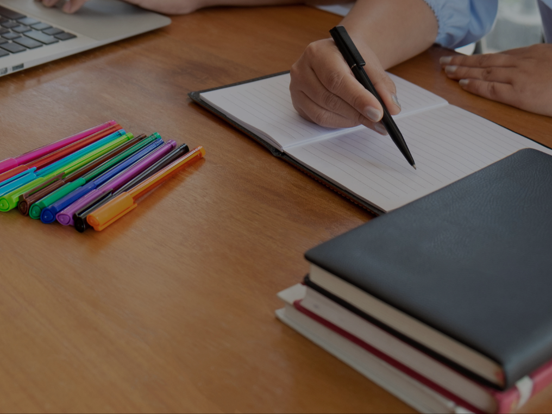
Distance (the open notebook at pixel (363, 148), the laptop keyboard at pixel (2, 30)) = 39.6 centimeters
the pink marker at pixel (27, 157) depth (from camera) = 71.6 centimeters
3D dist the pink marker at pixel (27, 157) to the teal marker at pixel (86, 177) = 5.5 centimeters
